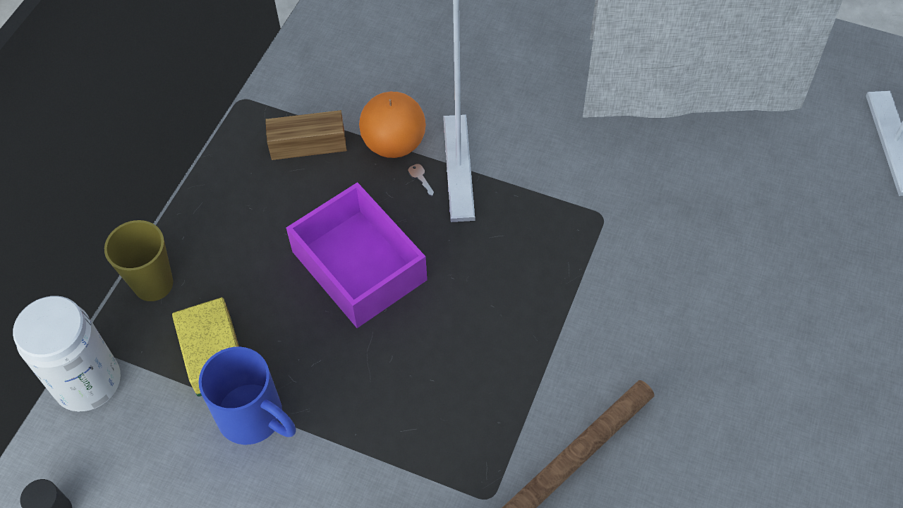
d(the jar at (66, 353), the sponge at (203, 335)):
0.16 meters.
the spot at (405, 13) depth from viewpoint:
1.53 meters.
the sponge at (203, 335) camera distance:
1.23 meters.
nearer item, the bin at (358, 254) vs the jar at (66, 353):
The jar.
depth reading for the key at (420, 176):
1.38 meters.
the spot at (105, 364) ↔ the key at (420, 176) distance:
0.44 meters.
